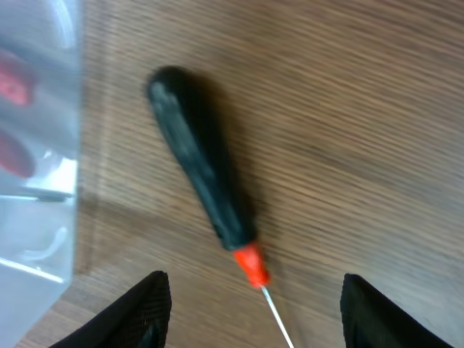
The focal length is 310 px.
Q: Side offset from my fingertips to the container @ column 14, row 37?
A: Left 4.1in
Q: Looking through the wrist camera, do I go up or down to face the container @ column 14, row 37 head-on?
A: Up
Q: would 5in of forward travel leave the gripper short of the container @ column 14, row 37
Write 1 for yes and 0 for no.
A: 0
